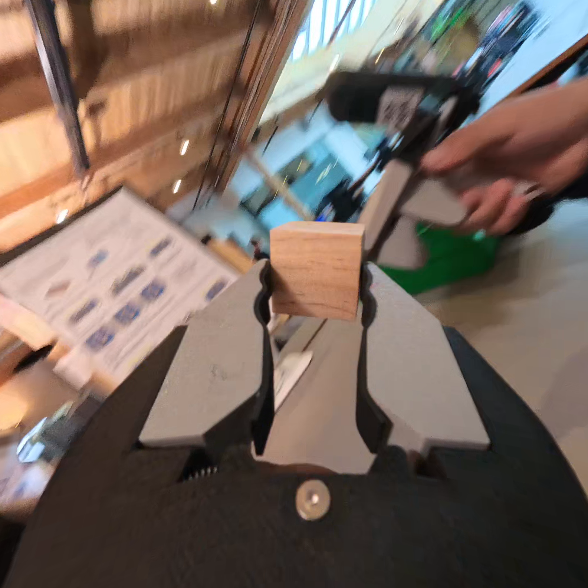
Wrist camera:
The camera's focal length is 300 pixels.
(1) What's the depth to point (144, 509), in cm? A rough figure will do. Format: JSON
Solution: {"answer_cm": 5}
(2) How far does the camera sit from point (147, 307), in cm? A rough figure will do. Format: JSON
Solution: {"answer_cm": 59}
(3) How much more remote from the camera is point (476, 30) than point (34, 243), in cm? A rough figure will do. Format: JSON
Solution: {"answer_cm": 391}
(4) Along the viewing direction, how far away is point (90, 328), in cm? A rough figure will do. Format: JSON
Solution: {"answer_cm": 56}
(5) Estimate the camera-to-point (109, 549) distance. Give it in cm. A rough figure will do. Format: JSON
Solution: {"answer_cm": 5}
